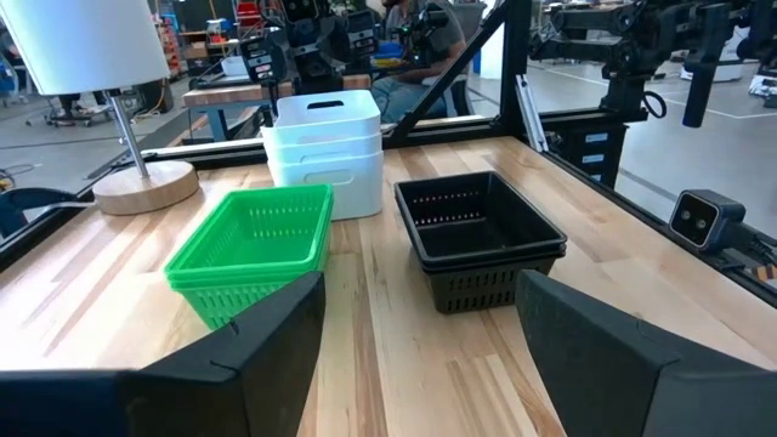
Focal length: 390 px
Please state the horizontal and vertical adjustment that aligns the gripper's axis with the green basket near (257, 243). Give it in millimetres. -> The gripper should go 158 millimetres left and 114 millimetres down.
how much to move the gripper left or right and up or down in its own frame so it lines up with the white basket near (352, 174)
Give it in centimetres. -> Move 5.8 centimetres left and 5.2 centimetres down.
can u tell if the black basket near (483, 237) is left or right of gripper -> Right, that's it.
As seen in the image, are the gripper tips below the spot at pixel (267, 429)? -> No.
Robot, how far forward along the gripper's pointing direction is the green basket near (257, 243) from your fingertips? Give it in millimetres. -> 300 millimetres in the pointing direction.
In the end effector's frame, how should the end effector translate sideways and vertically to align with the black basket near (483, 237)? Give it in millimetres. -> The sideways and vertical offset from the gripper's axis to the black basket near (483, 237) is 91 millimetres right and 108 millimetres down.
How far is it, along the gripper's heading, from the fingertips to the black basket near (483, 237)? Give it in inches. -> About 12.0 inches, forward only.
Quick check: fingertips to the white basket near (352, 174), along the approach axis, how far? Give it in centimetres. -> Something like 36.5 centimetres.
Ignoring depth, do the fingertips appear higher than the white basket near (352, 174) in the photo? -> No.
